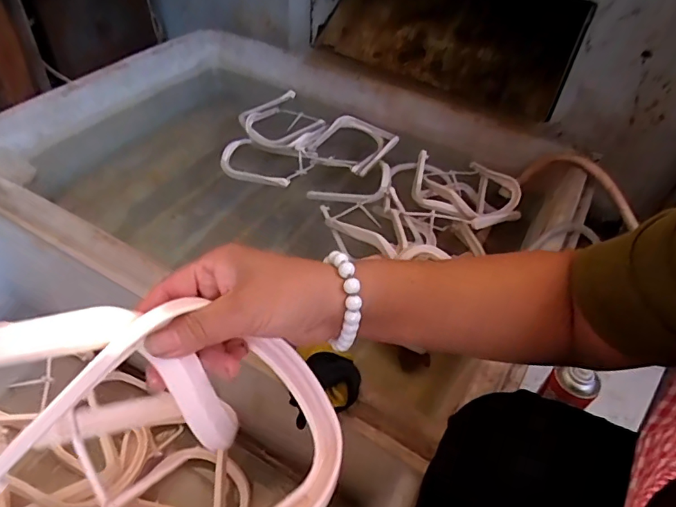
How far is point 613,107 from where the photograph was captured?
1084 millimetres

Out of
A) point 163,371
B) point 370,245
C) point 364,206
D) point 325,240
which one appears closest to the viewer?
point 163,371

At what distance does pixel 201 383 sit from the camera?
0.977 feet

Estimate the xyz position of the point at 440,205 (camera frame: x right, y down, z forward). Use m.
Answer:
(0.218, -0.102, 1.024)

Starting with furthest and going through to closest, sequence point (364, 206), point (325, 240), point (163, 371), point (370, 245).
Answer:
1. point (325, 240)
2. point (364, 206)
3. point (370, 245)
4. point (163, 371)

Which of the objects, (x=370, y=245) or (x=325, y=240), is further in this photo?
(x=325, y=240)

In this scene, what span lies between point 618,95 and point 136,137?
116.4 centimetres

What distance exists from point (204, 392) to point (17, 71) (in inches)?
48.03

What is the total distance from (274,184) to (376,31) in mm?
629

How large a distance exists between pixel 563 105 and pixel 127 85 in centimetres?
108.1

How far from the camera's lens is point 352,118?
1295 mm

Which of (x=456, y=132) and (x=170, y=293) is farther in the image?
(x=456, y=132)

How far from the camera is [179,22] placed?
5.370 ft

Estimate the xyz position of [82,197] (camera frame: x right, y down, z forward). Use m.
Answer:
(-0.607, -0.133, 1.131)

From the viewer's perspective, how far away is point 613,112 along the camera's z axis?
1086 mm

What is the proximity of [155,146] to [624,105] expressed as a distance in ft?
3.659

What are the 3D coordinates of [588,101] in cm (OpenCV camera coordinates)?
(58.2, -35.3, 112.7)

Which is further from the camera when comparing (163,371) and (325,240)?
(325,240)

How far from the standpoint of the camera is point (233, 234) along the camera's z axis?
113.3 centimetres

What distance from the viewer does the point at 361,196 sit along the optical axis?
3.459ft

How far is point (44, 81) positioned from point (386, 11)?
3.009 feet

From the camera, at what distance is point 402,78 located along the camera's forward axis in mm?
1308

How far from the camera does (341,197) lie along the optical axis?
3.426 feet
